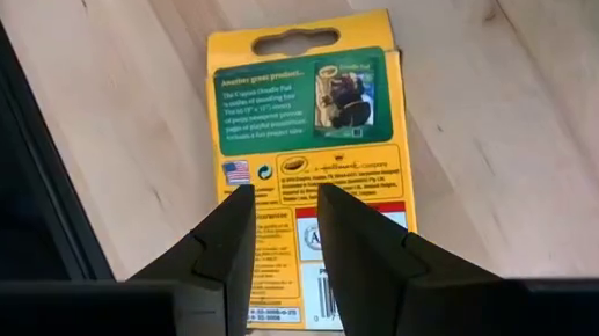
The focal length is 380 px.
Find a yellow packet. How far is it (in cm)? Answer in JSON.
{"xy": [312, 155], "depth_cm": 14.3}
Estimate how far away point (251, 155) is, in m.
0.148
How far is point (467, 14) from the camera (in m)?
0.136
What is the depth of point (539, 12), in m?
0.131
